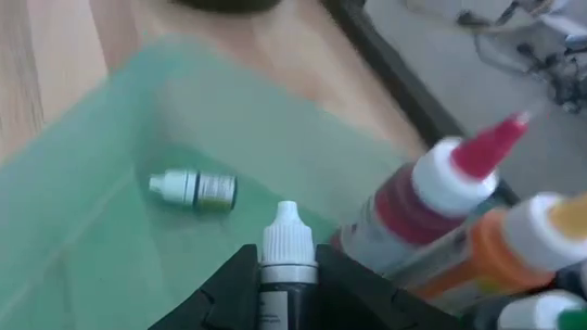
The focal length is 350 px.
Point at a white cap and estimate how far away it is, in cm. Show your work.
Pixel: (289, 245)
Edge pixels: (263, 233), (310, 234)
Size in the image = sqrt((310 - 263)^2 + (234 - 233)^2) = 47 px
Real size: about 1.3 cm
Depth = focal length * real size / size in the image = 350 * 1.3 / 47 = 9.7 cm
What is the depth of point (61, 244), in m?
0.175
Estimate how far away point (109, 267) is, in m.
0.176
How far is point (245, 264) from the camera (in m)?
0.090
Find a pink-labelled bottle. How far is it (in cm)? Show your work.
Pixel: (436, 189)
Edge pixels: (416, 161), (462, 222)
Size in the image = sqrt((462 - 416)^2 + (222 - 161)^2) = 76 px
Real size: about 3.0 cm
Depth = focal length * real size / size in the image = 350 * 3.0 / 76 = 13.8 cm
